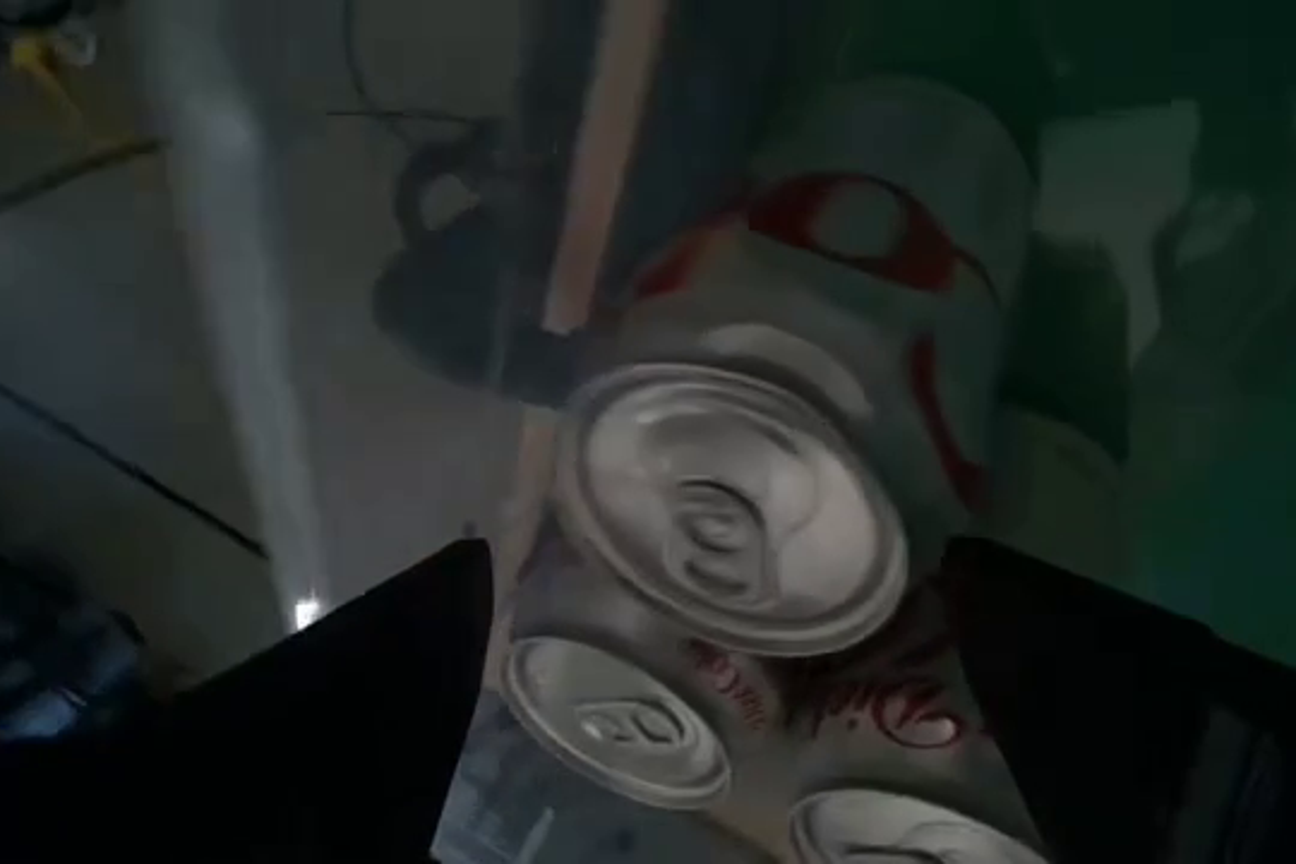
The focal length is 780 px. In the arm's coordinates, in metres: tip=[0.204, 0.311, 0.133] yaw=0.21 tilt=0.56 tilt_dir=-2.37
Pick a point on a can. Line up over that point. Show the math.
Can: at (735, 510)
Where the gripper would land: (740, 528)
Error right in the image ≈ 0.000 m
Error up in the image ≈ 0.003 m
Image right, in the arm's axes = (cos(yaw), sin(yaw)) = (cos(0.21), sin(0.21)) = (0.978, 0.208)
Image up, in the arm's axes = (-sin(yaw), cos(yaw)) = (-0.208, 0.978)
Move = error right × image right + error up × image up = 0.000 × (0.978, 0.208) + 0.003 × (-0.208, 0.978) = (-0.001, 0.003) m
Target = tip + move = (0.204, 0.311) + (-0.001, 0.003) = (0.203, 0.314) m
Distance to move = √((-0.001)² + 0.003²) = 0.003 m
Already lined up (within 0.02 m)? 0.003 < 0.02, so yes
